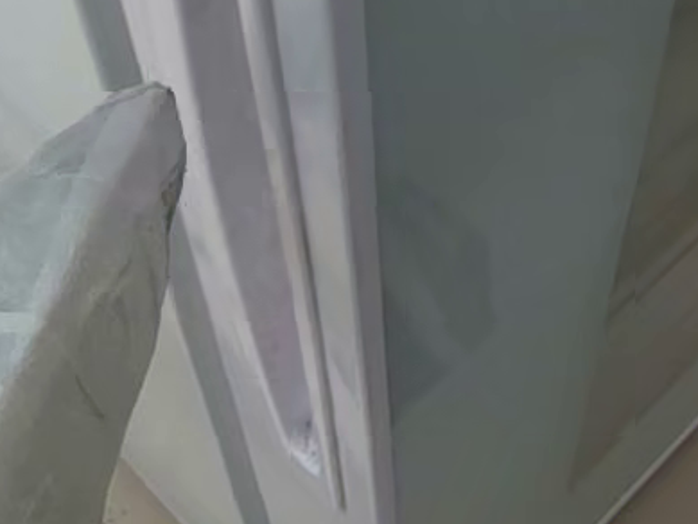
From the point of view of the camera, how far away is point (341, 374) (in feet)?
0.543

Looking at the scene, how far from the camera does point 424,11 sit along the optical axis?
12.0 cm

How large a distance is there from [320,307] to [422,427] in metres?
0.044

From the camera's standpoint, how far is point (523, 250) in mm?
179

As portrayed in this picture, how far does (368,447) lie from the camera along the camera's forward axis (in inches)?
7.09

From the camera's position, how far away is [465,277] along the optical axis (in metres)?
0.169

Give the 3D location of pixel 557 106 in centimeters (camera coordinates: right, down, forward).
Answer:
(2.9, -2.1, 15.7)

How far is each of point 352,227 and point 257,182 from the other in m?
0.016

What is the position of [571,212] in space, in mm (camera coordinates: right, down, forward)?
(36, -8, 184)

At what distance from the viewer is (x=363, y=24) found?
0.114 metres

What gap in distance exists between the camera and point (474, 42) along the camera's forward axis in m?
0.130

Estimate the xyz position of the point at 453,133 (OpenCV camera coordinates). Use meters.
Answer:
(0.013, -0.015, 0.140)

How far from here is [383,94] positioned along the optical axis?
124 mm

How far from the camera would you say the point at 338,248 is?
0.463 feet
